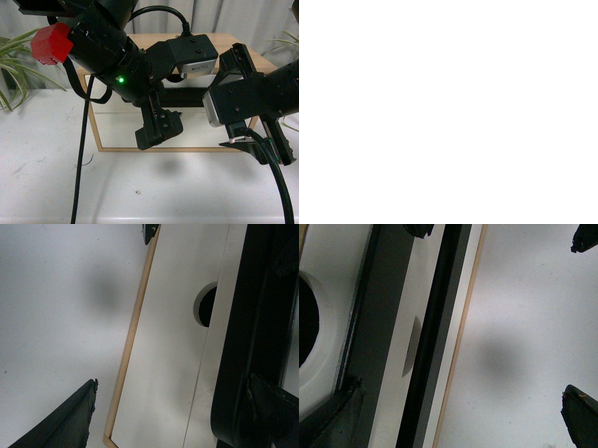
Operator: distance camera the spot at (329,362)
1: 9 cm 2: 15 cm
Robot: 1
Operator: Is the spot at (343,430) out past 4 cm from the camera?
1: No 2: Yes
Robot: 2
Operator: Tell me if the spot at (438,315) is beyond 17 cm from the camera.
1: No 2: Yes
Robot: 1
